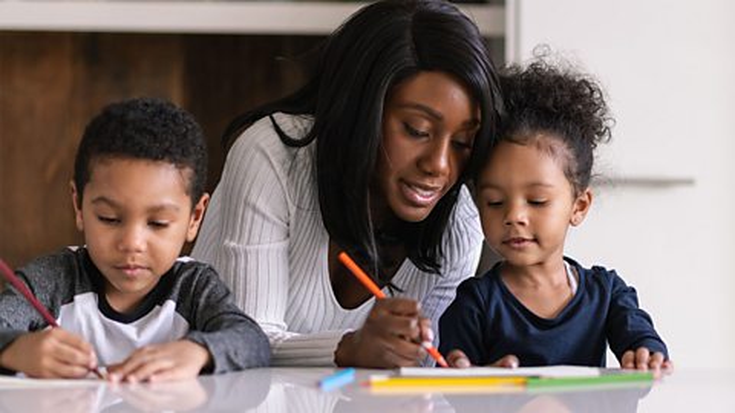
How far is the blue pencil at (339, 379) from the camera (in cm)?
193.9
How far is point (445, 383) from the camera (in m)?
1.918
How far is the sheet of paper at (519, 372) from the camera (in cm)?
200.3
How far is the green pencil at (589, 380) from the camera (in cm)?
195.2
